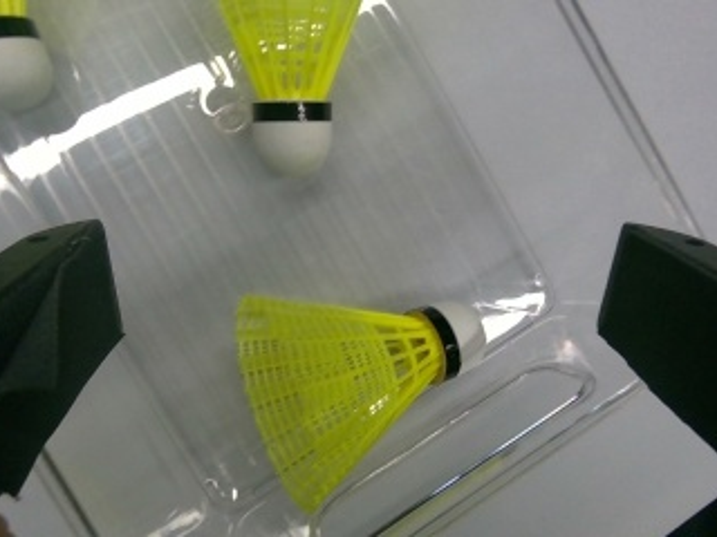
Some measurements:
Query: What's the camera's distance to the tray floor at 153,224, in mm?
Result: 166 millimeters
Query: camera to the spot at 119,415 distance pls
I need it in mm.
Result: 163 millimeters
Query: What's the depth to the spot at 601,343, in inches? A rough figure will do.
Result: 8 inches
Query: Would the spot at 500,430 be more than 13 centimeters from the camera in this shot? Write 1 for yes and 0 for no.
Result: 1
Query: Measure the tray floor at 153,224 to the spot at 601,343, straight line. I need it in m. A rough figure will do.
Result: 0.18 meters
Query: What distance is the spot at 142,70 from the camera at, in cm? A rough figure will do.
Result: 17 centimeters
